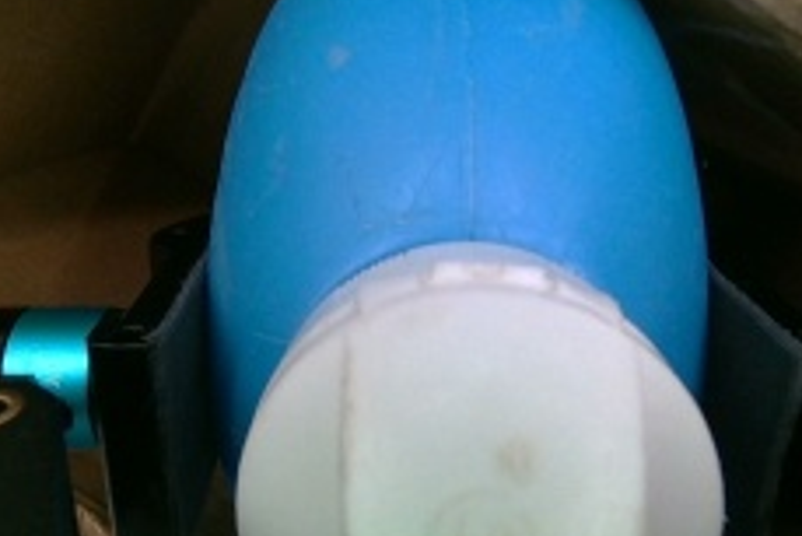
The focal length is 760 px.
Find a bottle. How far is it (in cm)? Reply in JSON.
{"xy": [457, 260], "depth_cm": 6.3}
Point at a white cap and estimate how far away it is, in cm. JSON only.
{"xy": [481, 478], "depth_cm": 5.5}
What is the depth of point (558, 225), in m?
0.073
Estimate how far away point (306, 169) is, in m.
0.078
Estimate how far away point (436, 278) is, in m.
0.062
